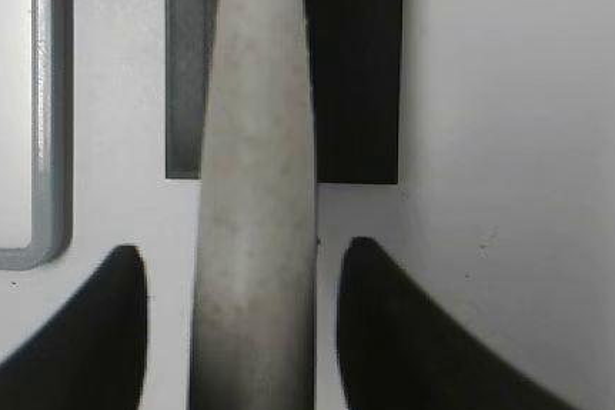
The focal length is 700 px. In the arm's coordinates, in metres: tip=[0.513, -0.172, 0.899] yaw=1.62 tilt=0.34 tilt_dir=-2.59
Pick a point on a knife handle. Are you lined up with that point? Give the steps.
Knife handle: at (256, 195)
Where the gripper would land: (244, 299)
Gap right in the image: about 0.005 m
Gap up in the image: about 0.023 m
Image right, in the arm's axes = (cos(yaw), sin(yaw)) = (cos(1.62), sin(1.62)) = (-0.049, 0.999)
Image up, in the arm's axes = (-sin(yaw), cos(yaw)) = (-0.999, -0.049)
Move = gap right * image right + gap up * image up = 0.005 * (-0.049, 0.999) + 0.023 * (-0.999, -0.049) = (-0.023, 0.004) m
New position = tip + move = (0.513, -0.172) + (-0.023, 0.004) = (0.490, -0.168) m
Distance to move = sqrt((-0.023)^2 + 0.004^2) = 0.023 m
Lined up (within 0.02 m)? 0.023 >= 0.02, so no
